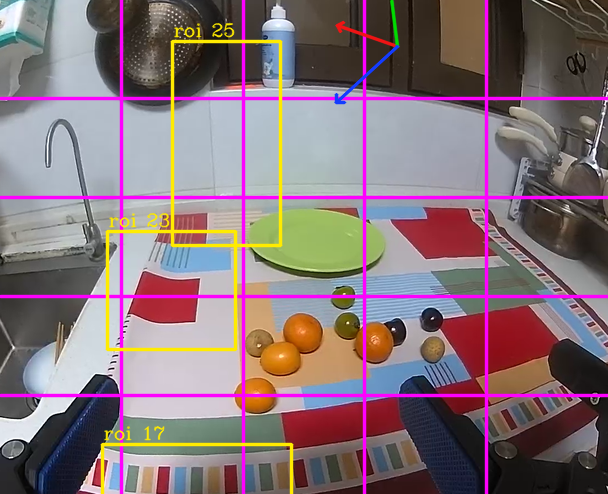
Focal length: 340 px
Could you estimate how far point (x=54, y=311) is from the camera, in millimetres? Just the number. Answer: 518
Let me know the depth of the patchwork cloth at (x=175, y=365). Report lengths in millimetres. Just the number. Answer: 309
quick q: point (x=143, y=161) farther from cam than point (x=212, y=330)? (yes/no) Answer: yes
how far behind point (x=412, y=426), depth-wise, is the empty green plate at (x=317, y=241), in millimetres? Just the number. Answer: 466
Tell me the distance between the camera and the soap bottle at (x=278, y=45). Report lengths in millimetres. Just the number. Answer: 525
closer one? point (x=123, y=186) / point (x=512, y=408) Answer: point (x=512, y=408)
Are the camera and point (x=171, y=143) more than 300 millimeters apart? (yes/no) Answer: yes
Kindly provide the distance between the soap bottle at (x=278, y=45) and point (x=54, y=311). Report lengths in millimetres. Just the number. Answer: 653
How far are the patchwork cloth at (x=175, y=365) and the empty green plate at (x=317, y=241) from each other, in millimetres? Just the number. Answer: 321
